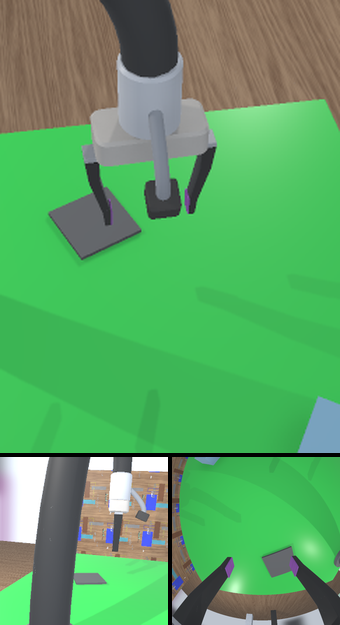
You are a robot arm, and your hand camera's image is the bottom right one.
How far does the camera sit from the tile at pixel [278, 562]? 197 millimeters
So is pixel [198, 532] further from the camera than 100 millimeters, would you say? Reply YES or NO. YES
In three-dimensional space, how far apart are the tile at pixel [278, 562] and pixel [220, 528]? 178 millimeters
